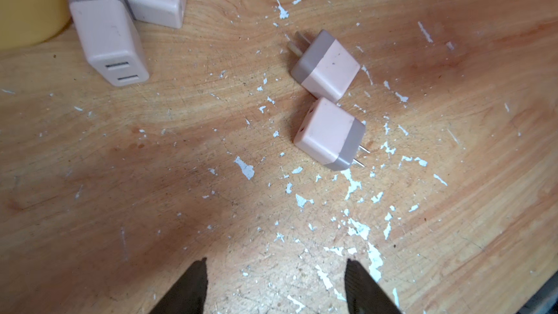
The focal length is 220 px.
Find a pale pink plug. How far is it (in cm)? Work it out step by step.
Location: (329, 135)
Endpoints: (305, 117), (356, 153)
Apparent span = √((356 − 305)² + (153 − 117)²) = 62 px
Actual span ≈ 4.8 cm
Depth = focal length × actual span / apparent span = 220 × 4.8 / 62 = 17.0 cm
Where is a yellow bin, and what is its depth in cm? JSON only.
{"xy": [19, 18], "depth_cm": 12.0}
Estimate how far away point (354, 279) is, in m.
0.085
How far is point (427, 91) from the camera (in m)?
0.239
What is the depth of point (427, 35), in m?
0.252
